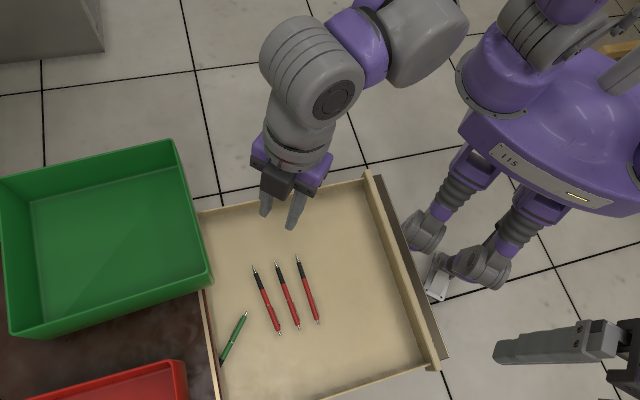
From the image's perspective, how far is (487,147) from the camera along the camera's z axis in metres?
0.799

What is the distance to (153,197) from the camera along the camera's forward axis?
698 millimetres

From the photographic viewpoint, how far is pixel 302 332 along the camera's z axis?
2.396 ft

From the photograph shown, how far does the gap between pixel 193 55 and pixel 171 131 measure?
1.314 feet

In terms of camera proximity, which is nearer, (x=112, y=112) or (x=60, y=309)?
(x=60, y=309)

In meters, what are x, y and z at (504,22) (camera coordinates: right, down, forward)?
(0.291, -0.280, 0.623)

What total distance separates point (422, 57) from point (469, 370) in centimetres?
132.7

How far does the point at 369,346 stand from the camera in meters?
0.736

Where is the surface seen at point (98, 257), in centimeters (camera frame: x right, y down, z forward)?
(-36.2, 9.4, 64.6)

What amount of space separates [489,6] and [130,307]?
2288 mm

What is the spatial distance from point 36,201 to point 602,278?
6.127 feet

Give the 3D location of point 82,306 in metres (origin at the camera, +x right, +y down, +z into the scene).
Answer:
(-0.369, 0.166, 0.614)

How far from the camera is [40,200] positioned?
670 millimetres

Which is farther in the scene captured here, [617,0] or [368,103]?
[617,0]

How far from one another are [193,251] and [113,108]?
120.3 cm

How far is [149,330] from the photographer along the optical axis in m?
0.617

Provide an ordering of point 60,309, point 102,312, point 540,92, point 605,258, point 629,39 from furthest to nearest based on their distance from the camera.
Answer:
point 629,39
point 605,258
point 540,92
point 60,309
point 102,312

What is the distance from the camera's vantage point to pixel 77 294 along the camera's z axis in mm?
620

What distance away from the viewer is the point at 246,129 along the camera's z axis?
1.635m

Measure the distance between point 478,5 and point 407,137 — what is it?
98.5cm

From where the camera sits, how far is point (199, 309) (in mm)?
638

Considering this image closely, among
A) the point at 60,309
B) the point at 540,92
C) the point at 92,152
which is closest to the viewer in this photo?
the point at 60,309

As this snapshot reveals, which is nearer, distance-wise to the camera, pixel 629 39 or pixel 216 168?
pixel 216 168
